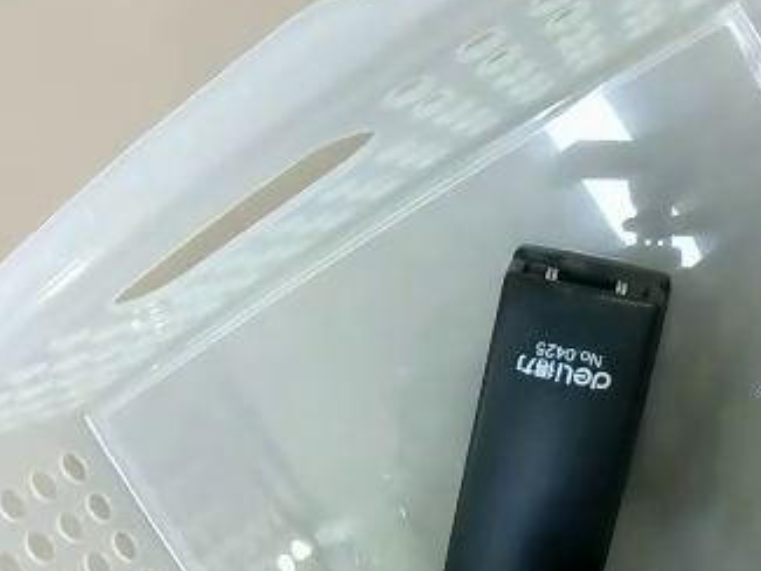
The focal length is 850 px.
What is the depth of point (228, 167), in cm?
11.2
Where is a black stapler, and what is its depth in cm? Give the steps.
Location: (535, 532)
Edges: (450, 534), (601, 567)
Apparent span = √((601 − 450)² + (567 − 534)²) = 155 px
Real span ≈ 3.0 cm
Depth = focal length × real span ÷ apparent span = 850 × 3.0 ÷ 155 = 16.5 cm
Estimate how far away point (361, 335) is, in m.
0.190
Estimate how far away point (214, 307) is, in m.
0.189
